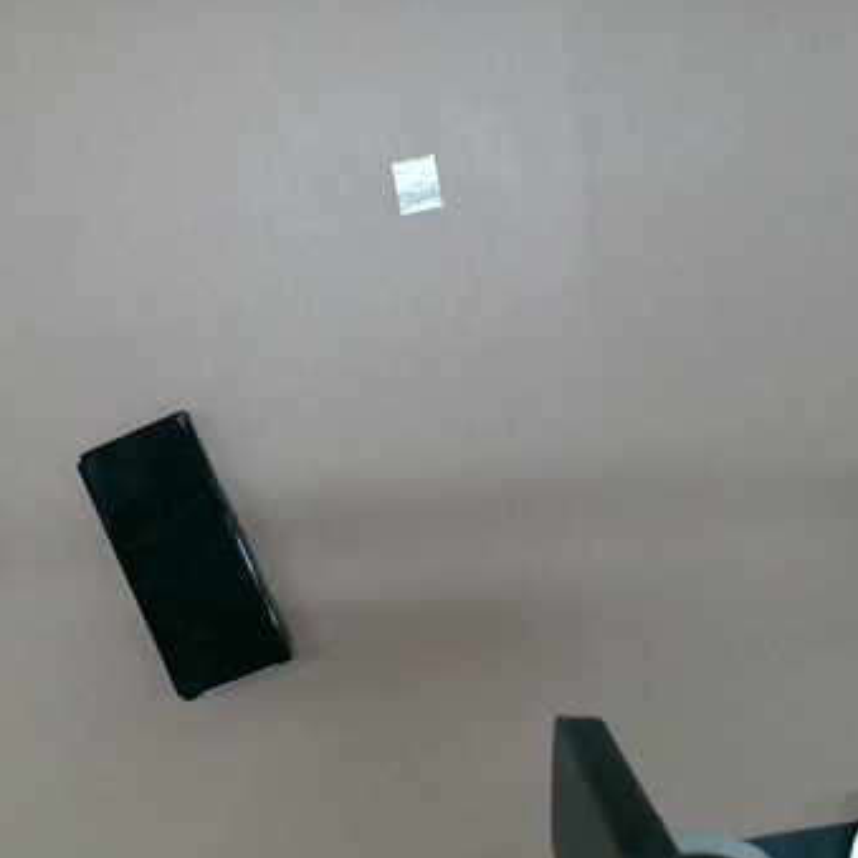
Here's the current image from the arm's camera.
Query: Looking at the glossy square black flip phone @ (170, 522), how wide is it?
Result: About 71 millimetres.
Query: How far away from the viewer does the glossy square black flip phone @ (170, 522) sit?
Result: About 562 millimetres.
Query: Along whichever side is longest, how long is the glossy square black flip phone @ (170, 522)?
Result: About 153 millimetres.
